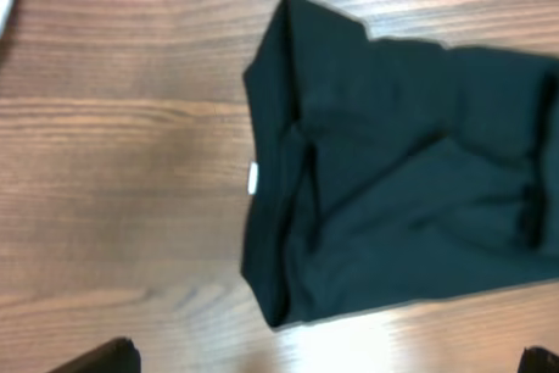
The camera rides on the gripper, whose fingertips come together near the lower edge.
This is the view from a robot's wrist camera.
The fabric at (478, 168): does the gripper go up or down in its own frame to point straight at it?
It's down in the gripper's frame.

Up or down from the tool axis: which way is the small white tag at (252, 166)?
It's down.

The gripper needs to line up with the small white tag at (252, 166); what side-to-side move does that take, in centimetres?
Around 6.7 cm to the left.

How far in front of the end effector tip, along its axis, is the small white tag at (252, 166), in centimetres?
About 25.2 cm, forward only.

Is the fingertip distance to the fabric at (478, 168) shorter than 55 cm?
Yes

